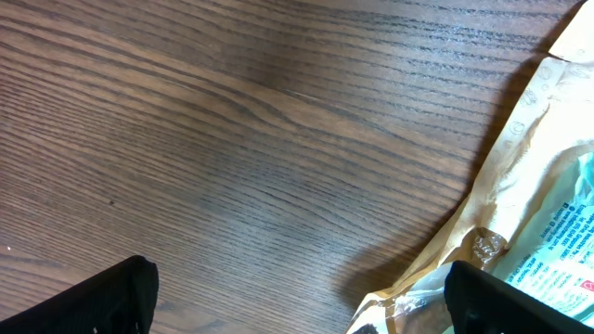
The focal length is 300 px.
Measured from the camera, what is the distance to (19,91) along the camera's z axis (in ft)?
0.549

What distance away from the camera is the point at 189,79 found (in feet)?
0.501

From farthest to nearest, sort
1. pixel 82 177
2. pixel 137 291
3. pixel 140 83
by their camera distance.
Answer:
pixel 82 177, pixel 140 83, pixel 137 291

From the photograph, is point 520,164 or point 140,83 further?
point 140,83

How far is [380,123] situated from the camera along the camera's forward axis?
14.8 centimetres

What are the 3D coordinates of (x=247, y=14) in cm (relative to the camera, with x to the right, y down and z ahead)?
(-2.4, -7.1, 13.9)

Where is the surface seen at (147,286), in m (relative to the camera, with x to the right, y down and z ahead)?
(-0.049, 0.038, 0.096)

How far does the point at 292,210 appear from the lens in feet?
0.562

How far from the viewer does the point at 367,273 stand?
0.590 ft

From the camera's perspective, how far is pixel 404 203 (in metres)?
0.161

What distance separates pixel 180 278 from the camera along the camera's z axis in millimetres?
201

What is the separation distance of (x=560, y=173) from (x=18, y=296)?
35.2 centimetres

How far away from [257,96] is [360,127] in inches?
2.11

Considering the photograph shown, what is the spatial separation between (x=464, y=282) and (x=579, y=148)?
0.085 metres

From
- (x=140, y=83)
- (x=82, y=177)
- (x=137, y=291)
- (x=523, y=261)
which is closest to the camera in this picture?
(x=137, y=291)

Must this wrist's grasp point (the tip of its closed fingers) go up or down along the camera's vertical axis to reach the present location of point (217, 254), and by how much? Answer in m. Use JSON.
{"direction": "down", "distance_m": 0.021}

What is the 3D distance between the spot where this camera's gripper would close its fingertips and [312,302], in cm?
11.2

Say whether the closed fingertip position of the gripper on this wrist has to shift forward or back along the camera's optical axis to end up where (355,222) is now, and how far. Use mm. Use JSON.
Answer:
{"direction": "forward", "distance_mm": 74}

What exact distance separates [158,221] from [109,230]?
0.037 meters

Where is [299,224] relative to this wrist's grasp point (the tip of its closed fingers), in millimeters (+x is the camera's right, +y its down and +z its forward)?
(1, -1, 79)

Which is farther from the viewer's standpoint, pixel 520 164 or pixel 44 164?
pixel 44 164

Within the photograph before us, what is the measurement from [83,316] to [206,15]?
129 millimetres

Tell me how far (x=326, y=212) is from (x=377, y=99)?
2.63 inches

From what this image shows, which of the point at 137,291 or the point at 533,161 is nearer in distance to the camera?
the point at 137,291

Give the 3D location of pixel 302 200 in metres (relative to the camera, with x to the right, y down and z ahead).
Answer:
(0.002, 0.018, 0.169)

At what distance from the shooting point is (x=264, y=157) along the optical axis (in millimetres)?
162

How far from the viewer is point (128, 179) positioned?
0.585ft
